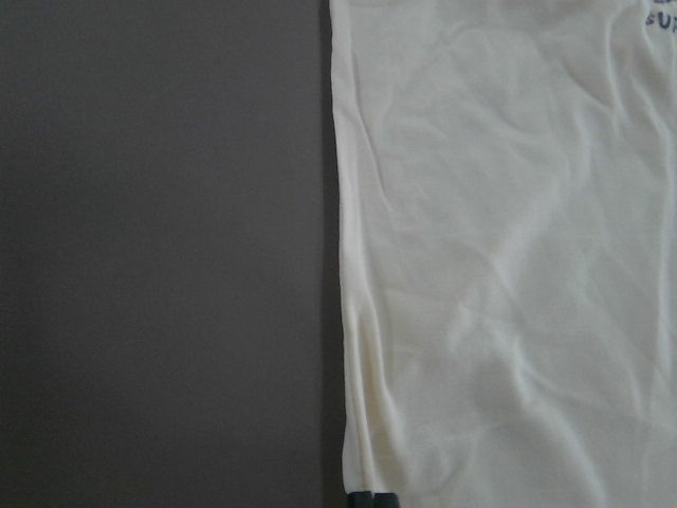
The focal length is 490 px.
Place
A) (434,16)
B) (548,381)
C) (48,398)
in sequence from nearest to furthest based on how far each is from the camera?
(48,398), (548,381), (434,16)

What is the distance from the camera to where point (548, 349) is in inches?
7.55

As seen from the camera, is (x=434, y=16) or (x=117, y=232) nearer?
(x=117, y=232)

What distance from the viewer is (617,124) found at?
0.218 meters

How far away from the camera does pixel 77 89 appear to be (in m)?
0.193

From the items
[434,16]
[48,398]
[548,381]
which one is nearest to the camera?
[48,398]

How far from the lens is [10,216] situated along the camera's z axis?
17.9 centimetres

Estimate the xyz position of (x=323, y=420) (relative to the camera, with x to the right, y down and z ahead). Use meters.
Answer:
(-0.006, 0.059, 0.176)

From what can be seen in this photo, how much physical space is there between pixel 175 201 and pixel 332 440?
0.348 ft

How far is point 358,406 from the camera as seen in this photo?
177 mm

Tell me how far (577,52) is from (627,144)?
4.8 centimetres

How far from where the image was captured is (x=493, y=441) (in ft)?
0.592

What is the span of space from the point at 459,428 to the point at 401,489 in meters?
0.030

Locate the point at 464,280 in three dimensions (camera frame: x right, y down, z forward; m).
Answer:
(0.049, 0.009, 0.193)

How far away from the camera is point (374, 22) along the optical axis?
21.6cm

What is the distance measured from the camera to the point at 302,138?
200 millimetres

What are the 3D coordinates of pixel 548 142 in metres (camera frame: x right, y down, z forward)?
(0.090, -0.050, 0.213)

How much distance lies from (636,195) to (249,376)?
0.178m

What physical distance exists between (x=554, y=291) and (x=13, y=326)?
202 mm

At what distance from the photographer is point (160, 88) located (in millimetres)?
197

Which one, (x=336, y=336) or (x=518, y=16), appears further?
(x=518, y=16)

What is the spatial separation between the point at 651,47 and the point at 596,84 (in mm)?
35

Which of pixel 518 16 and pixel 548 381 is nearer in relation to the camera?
pixel 548 381
